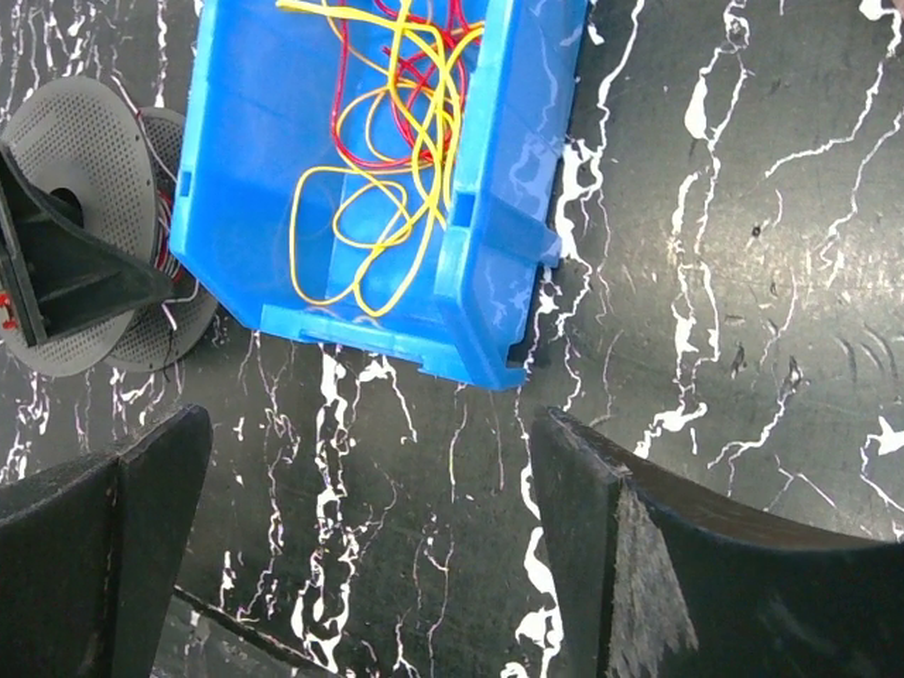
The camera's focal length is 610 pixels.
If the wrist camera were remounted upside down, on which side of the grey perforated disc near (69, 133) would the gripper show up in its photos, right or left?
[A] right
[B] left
[B] left
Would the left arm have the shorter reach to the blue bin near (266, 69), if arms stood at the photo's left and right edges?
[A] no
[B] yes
[B] yes
